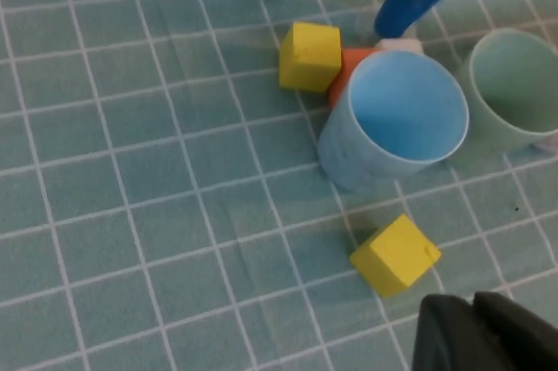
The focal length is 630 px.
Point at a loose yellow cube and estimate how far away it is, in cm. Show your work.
Pixel: (396, 253)
Opposite edges: (367, 282), (421, 233)
Apparent size = sqrt((421 - 367)^2 + (282 - 233)^2) = 73 px
True size ≈ 4.8 cm
Depth = focal length * true size / apparent size = 630 * 4.8 / 73 = 41.4 cm
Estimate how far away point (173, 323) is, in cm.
38.7
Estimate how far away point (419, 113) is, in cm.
41.0
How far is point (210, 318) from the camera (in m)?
0.392
